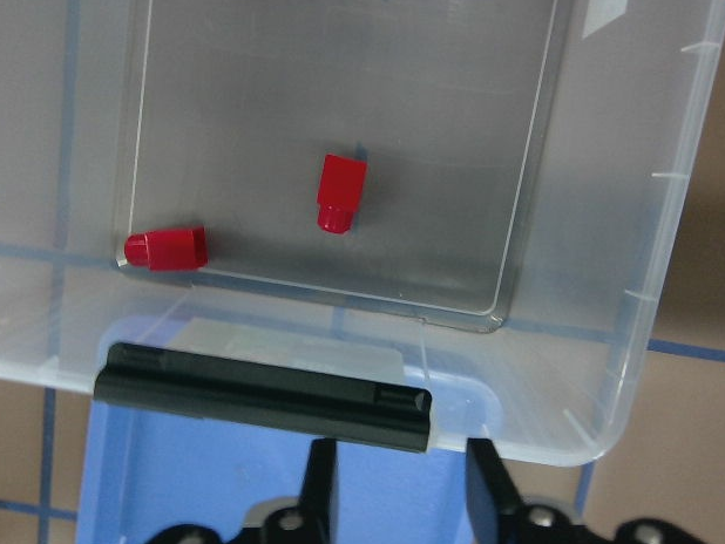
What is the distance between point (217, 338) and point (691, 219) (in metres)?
0.380

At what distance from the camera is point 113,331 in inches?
13.67

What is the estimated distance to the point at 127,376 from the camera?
28.9cm

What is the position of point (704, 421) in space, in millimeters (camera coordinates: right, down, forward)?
(296, 130, 467)

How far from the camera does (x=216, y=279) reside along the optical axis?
0.451m

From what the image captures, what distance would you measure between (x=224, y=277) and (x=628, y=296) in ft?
0.991

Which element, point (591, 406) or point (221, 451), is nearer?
point (591, 406)

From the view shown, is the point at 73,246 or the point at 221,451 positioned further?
the point at 221,451

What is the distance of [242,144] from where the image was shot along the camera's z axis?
43.1 cm

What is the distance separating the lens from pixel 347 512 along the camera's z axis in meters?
0.487

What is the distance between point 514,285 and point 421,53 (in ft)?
0.653

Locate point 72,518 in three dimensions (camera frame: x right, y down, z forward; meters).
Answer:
(-0.264, 0.225, 0.496)

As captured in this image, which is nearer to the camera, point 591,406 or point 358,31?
point 591,406

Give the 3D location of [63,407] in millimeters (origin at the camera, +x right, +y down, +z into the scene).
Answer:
(-262, 119, 478)

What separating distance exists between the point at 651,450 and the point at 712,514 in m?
0.086

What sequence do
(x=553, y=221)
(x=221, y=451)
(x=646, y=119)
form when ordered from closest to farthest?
(x=646, y=119) → (x=553, y=221) → (x=221, y=451)

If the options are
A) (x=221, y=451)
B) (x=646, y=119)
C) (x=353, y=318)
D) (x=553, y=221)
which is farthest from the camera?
(x=221, y=451)

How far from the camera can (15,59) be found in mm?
425

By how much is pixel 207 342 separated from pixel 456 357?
0.179m

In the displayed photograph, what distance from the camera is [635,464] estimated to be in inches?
18.72

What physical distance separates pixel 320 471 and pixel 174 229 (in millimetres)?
350

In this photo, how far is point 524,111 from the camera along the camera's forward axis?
16.61 inches

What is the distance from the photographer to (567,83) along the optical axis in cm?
41.4
